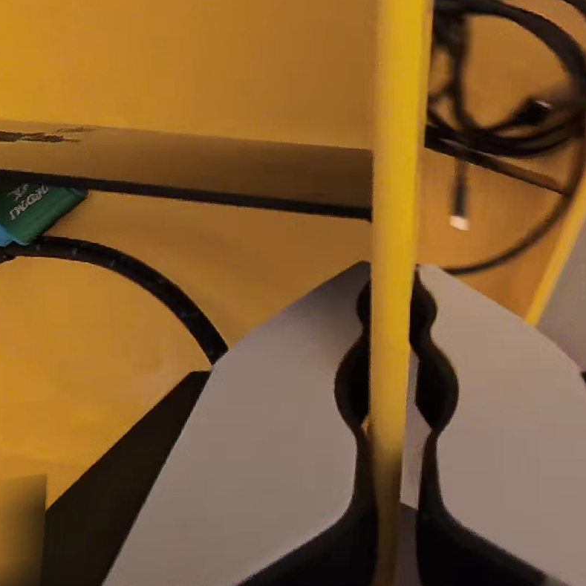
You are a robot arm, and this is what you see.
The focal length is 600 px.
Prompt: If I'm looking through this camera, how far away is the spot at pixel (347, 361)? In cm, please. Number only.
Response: 9.8

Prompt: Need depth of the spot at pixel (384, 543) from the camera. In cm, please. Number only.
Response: 10.6

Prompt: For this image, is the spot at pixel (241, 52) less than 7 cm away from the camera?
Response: no

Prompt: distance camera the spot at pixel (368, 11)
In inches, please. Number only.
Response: 6.5

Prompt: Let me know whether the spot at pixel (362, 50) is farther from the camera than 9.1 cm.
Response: yes

